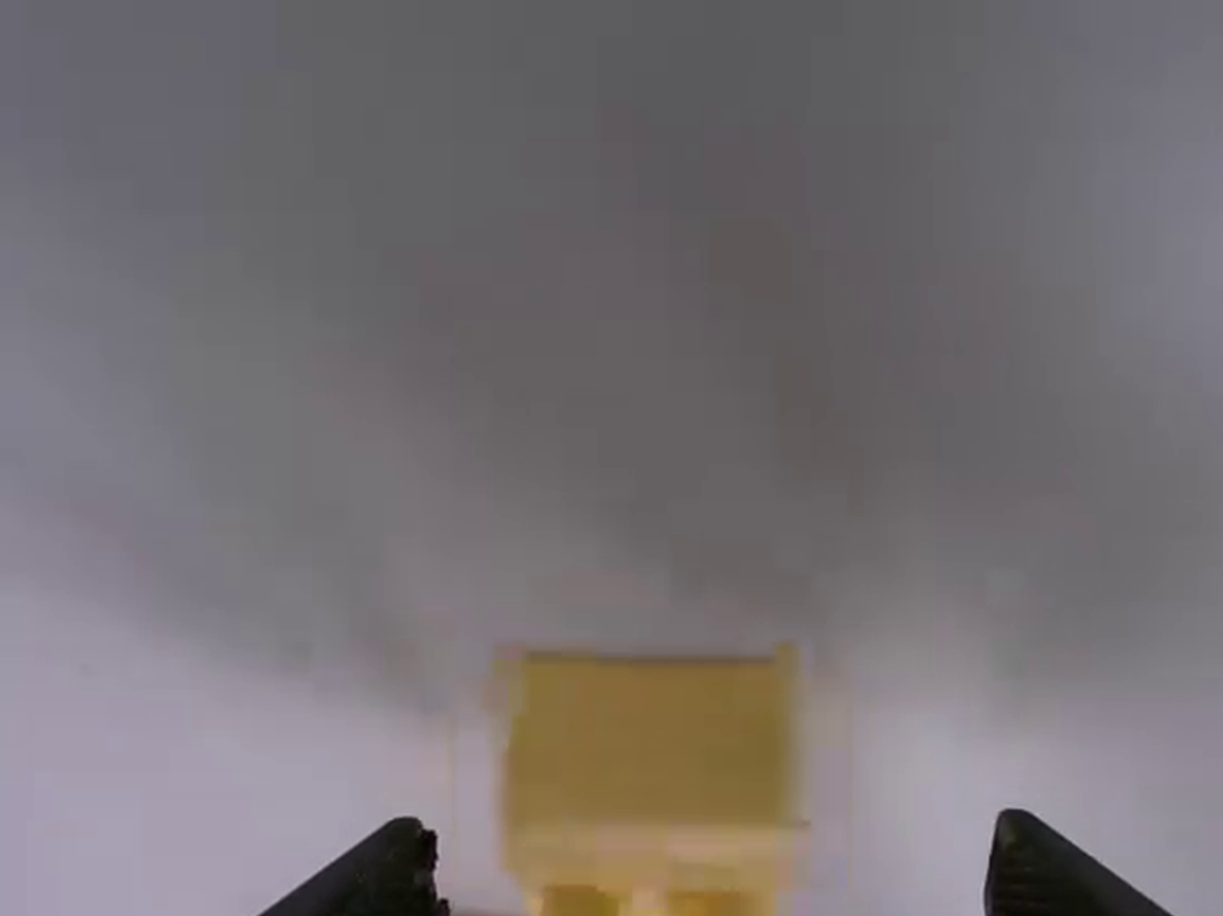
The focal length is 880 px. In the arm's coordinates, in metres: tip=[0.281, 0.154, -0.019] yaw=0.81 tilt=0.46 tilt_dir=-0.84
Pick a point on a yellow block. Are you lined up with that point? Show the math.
Yellow block: pixel (647, 749)
Where the gripper would land: (713, 861)
Gap right in the image: about -0.007 m
Gap up in the image: about 0.009 m
Image right, in the arm's axes = (cos(yaw), sin(yaw)) = (cos(0.81), sin(0.81)) = (0.689, 0.724)
Image up, in the arm's axes = (-sin(yaw), cos(yaw)) = (-0.724, 0.689)
Move = gap right * image right + gap up * image up = -0.007 * (0.689, 0.724) + 0.009 * (-0.724, 0.689) = (-0.011, 0.001) m
New position = tip + move = (0.281, 0.154) + (-0.011, 0.001) = (0.270, 0.155) m
Distance to move = sqrt((-0.011)^2 + 0.001^2) = 0.011 m
Lined up (within 0.02 m)? 0.011 < 0.02, so yes
